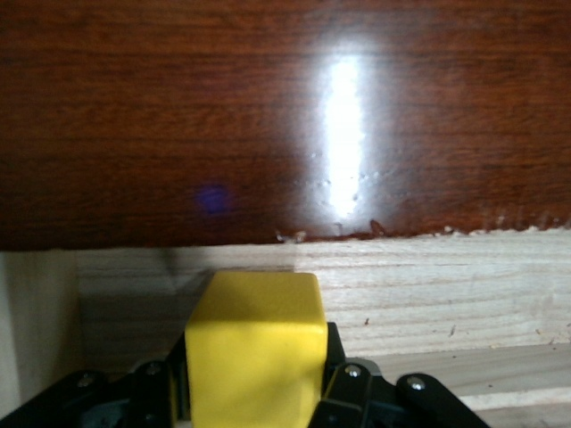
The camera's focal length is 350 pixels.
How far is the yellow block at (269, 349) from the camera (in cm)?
12.0
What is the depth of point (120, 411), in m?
0.103
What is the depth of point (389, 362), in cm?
19.7
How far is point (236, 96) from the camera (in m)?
0.087
